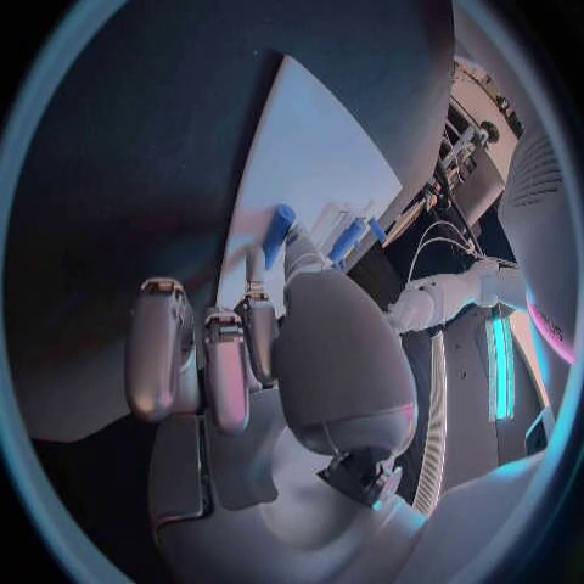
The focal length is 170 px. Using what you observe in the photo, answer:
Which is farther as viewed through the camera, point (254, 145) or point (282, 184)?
point (282, 184)

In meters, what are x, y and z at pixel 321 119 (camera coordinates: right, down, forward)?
(0.021, -0.084, 0.078)

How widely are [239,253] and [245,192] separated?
47mm

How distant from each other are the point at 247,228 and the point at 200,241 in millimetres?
34

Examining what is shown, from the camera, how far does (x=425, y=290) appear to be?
0.336m

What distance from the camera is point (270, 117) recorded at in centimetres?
6.3

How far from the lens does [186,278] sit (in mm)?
112

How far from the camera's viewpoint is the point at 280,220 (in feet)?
0.359

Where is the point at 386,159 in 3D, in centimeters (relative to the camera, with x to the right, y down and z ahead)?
(12.7, -13.6, 16.4)

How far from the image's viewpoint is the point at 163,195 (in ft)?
0.201

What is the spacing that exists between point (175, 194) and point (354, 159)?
14.7 cm

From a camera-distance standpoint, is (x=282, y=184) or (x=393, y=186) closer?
(x=282, y=184)

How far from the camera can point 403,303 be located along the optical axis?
1.150ft

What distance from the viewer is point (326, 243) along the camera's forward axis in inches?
8.02

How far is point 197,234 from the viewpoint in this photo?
9.3 cm

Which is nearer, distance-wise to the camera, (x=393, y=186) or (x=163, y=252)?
(x=163, y=252)

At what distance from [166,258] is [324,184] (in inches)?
5.19
